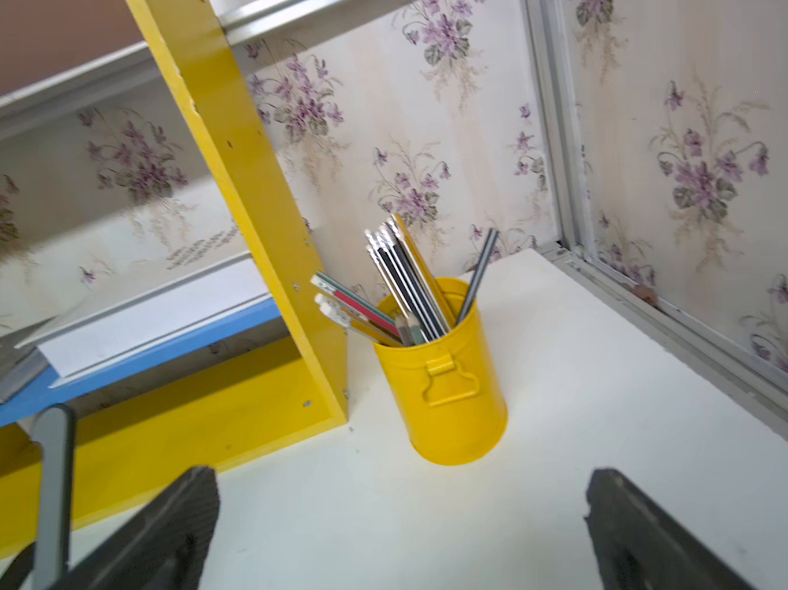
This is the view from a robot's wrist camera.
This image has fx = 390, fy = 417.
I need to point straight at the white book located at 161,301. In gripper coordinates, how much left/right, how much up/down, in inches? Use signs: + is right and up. (-8.3, -3.7)
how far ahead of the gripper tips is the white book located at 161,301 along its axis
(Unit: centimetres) 23.3
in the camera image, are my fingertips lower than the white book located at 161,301 yes
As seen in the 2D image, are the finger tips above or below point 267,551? above
